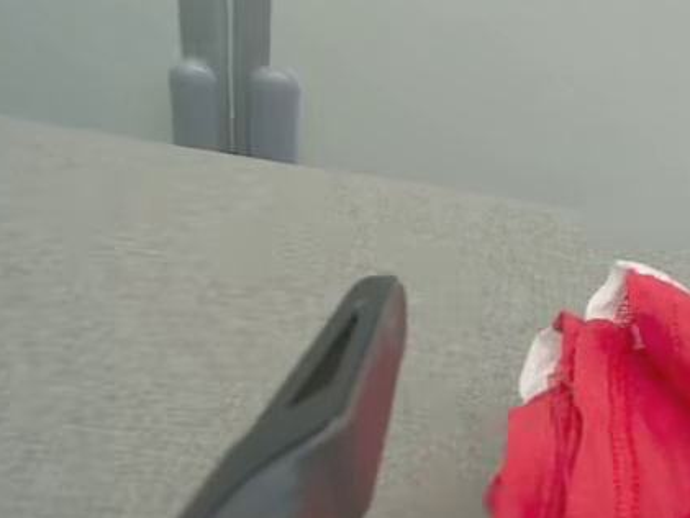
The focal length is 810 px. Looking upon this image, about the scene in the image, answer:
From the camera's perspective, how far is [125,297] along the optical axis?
0.331 meters

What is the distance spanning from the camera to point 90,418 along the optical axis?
0.941ft

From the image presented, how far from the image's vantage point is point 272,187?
39.7 centimetres

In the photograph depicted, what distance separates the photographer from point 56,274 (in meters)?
0.338

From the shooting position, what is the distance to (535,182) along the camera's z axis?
0.686 meters

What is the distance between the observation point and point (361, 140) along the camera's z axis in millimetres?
684

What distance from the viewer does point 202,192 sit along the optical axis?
0.390 meters

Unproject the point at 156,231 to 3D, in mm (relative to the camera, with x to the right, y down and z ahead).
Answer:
(-76, -12, 364)

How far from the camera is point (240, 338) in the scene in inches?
12.57

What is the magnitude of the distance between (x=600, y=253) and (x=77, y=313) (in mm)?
227

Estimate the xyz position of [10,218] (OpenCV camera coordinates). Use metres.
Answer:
(-0.132, -0.017, 0.362)

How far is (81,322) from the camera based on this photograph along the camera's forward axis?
32.0 centimetres

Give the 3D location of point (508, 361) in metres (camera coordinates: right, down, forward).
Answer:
(0.065, 0.042, 0.320)

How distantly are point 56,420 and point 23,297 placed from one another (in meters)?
0.061
